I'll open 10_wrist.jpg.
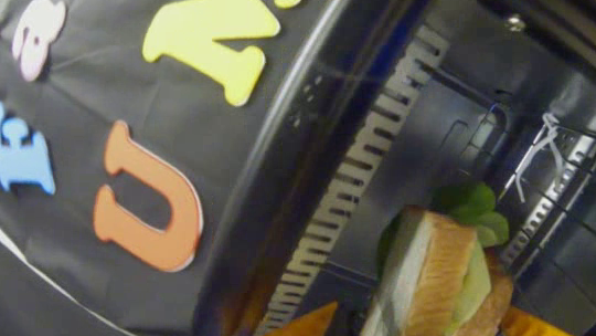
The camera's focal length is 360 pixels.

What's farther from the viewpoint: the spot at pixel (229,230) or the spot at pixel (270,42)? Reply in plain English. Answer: I think the spot at pixel (270,42).
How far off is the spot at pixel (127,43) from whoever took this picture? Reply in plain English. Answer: 39.5 centimetres from the camera.
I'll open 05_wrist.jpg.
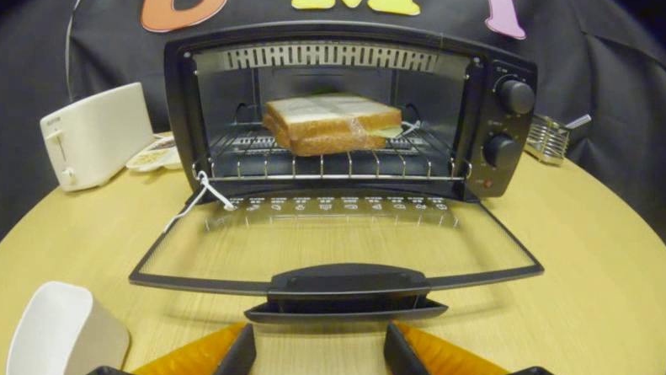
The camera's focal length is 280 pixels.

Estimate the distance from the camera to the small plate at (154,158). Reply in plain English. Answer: 36.5 centimetres or so.
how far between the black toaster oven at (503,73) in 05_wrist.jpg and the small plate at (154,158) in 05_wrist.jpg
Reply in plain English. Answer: Roughly 46.2 centimetres.
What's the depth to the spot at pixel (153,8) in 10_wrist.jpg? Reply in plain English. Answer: The spot at pixel (153,8) in 10_wrist.jpg sits about 37.7 centimetres away.
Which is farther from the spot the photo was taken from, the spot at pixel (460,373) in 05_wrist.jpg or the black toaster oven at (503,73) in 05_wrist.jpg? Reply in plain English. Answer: I'd go with the black toaster oven at (503,73) in 05_wrist.jpg.
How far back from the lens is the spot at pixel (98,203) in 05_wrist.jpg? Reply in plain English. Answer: Depth: 27.9 centimetres.
